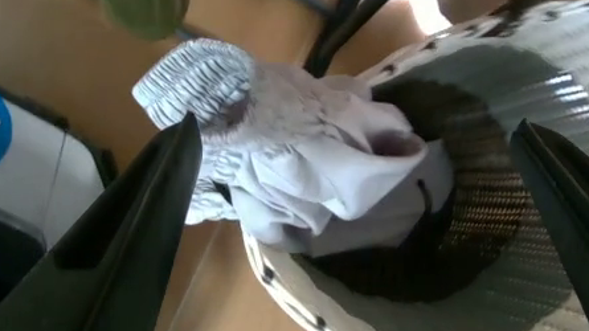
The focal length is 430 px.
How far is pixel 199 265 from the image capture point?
0.68 metres

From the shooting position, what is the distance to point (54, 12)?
62.2 centimetres

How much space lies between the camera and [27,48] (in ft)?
2.04

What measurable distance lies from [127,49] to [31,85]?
0.14 m

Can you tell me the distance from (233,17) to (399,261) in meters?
0.48

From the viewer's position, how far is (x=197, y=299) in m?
0.69

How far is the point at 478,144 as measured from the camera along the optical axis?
0.70 metres

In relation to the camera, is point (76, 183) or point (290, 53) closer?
point (76, 183)

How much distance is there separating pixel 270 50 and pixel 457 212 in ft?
1.40

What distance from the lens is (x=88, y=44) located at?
632mm

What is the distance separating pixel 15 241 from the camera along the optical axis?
434 millimetres

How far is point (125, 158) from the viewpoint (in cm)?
66.2

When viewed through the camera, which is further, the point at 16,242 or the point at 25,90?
the point at 25,90

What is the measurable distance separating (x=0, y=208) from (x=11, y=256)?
0.05m

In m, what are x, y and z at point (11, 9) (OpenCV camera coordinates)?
(-0.390, -0.215, 0.614)

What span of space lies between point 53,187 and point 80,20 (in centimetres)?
29.9

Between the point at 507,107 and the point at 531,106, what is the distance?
0.139ft

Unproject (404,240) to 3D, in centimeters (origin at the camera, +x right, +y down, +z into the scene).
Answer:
(19.4, 13.1, 74.5)

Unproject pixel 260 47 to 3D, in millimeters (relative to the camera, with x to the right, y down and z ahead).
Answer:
(-51, -184, 669)

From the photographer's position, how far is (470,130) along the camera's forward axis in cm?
70.3

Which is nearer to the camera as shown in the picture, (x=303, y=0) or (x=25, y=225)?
(x=25, y=225)
